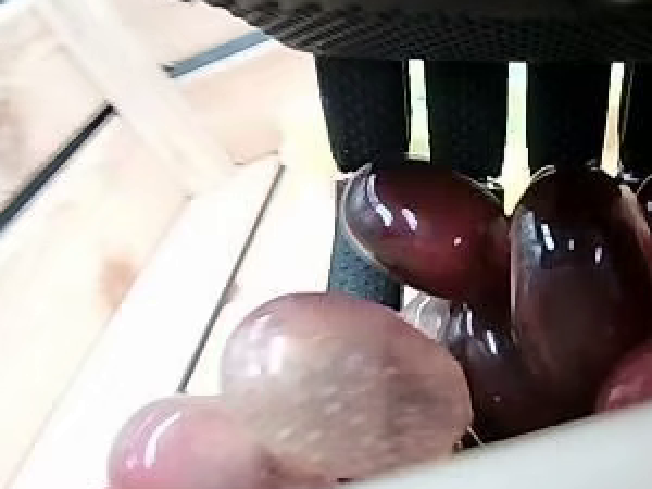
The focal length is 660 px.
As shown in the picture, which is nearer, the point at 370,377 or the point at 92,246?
the point at 370,377

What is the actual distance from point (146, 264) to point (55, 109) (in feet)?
0.248

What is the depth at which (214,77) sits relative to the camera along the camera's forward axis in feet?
1.231

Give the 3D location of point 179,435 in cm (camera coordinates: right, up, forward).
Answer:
(-1.6, -2.2, 8.1)

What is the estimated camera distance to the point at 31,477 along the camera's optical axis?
0.265 meters

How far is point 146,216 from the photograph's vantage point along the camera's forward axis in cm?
34.4

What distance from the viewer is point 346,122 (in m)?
0.104

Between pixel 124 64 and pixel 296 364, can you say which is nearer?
pixel 296 364

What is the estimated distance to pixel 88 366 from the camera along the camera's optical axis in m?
0.301

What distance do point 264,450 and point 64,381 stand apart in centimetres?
23.7

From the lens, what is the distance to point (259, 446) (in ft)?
0.259

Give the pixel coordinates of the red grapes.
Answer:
(579, 281)

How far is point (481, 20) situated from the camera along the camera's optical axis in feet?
0.225

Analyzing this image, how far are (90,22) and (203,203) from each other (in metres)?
0.094

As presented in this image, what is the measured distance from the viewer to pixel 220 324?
27.3cm

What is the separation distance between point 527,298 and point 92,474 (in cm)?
20.7

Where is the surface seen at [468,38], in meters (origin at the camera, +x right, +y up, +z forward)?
(0.016, 0.023, 0.073)
